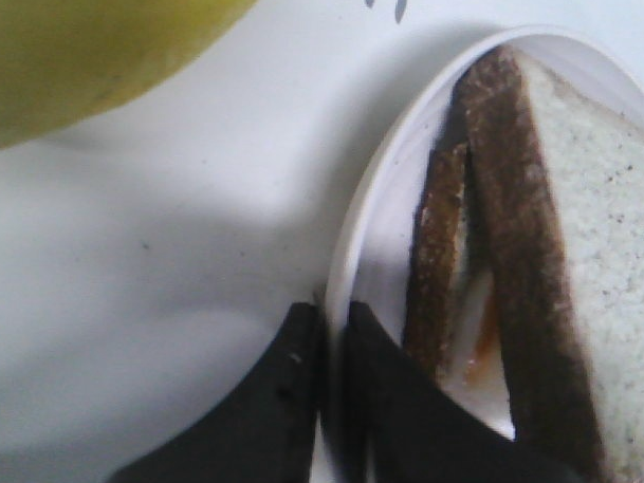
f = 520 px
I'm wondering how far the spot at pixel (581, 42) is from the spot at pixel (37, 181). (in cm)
approx. 16.9 cm
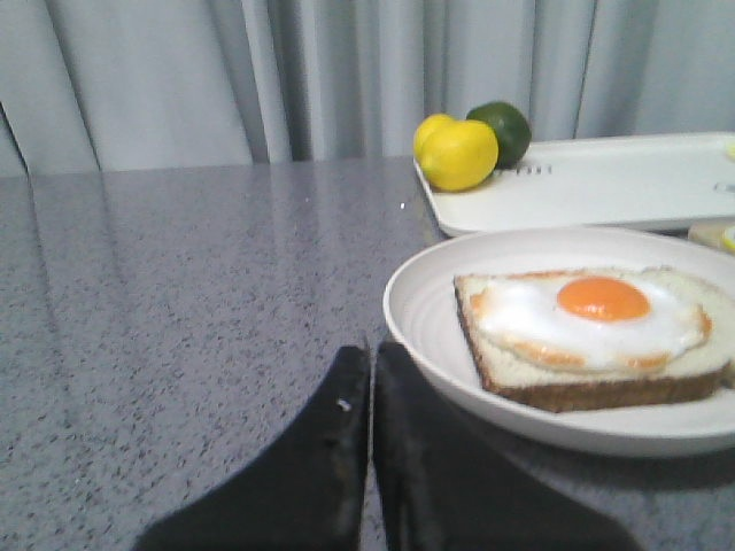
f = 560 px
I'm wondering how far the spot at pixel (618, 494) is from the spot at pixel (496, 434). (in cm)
approx. 5.0 cm
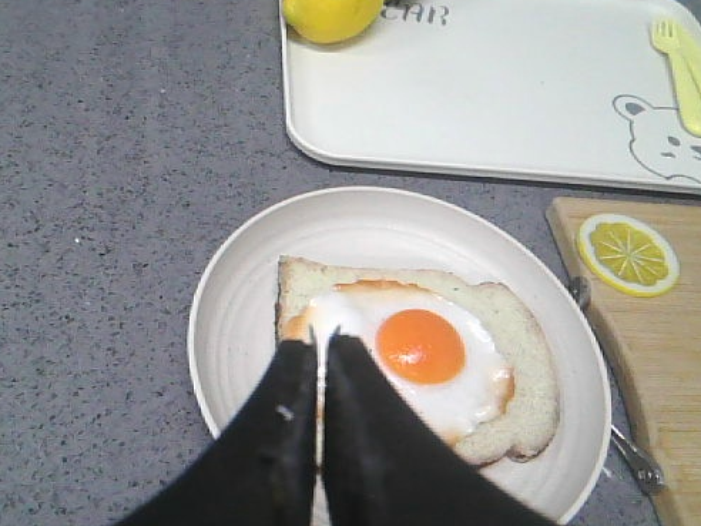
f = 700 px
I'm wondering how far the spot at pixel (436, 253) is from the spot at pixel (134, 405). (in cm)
approx. 18.1 cm
